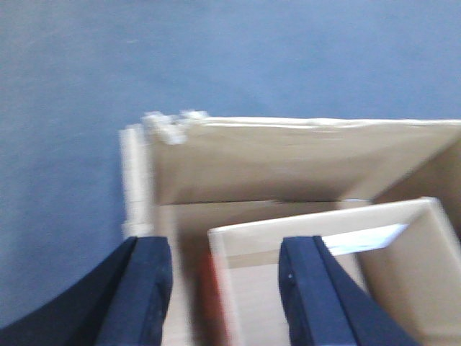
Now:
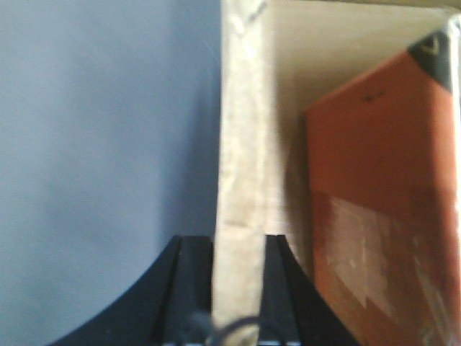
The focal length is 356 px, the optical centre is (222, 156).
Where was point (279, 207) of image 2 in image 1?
[176, 310]
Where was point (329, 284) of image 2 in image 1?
out of view
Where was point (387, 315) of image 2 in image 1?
out of view
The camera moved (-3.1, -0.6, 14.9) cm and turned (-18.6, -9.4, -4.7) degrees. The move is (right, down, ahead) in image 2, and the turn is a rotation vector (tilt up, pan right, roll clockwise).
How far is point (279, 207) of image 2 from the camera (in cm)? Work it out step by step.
In image 1: (176, 310)
Lens distortion: small
Corrected for the turn = (176, 310) rotated by (18.6, 9.4, 4.7) degrees = (230, 183)
Parallax in x = 230 - 279 = -49 px
Pixels from centre = 230 - 222 = 8 px
Depth = (focal length * move right - pixels from centre * move ahead) / parallax = (356 * (-3.1) - 8 * 14.9) / (-49) = (-1103.6 - 119.2) / (-49) = -1222.8 / (-49) = 25.0 cm
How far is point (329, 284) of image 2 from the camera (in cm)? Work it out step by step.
In image 1: out of view, so can't triangulate
Depth: about 20.3 cm
